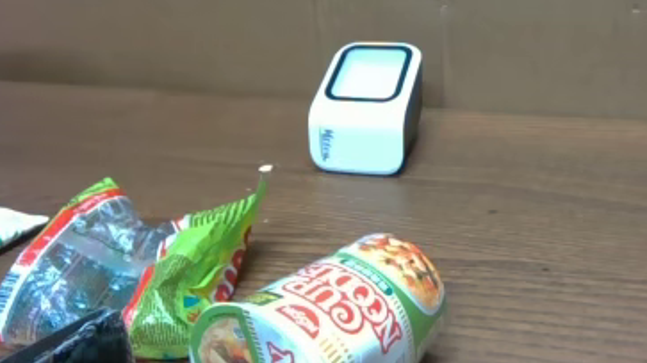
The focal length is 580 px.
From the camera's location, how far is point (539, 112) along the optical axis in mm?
605

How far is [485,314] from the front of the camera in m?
0.360

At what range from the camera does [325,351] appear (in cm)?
24.6

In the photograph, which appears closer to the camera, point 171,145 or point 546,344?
point 546,344

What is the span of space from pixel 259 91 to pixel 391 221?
354mm

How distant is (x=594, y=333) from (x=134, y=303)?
0.271 m

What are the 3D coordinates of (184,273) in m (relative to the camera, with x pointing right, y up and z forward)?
(-0.082, -0.055, 0.373)

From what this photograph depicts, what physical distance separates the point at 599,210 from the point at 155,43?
60.0 cm

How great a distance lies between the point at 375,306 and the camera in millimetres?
273

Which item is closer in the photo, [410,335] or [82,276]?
[410,335]

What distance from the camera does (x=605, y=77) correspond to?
0.555m

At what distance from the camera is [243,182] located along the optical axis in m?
0.551

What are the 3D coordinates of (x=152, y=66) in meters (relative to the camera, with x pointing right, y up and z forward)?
(-0.228, 0.158, 0.812)

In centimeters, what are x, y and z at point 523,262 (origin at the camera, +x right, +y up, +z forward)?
(14.0, -5.7, 39.6)

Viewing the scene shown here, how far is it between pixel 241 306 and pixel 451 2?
443 mm

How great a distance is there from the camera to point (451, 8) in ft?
1.938

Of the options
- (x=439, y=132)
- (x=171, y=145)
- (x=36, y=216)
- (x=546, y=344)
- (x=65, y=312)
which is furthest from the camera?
(x=171, y=145)

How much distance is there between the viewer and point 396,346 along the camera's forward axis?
0.274 metres

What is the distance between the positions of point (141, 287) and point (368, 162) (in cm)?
22.7

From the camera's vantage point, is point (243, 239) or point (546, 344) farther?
point (243, 239)

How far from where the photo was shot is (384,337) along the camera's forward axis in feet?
0.881

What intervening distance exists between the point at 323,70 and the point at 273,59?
0.222ft

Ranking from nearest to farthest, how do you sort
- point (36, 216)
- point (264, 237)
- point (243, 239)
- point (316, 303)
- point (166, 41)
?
point (316, 303)
point (243, 239)
point (264, 237)
point (36, 216)
point (166, 41)
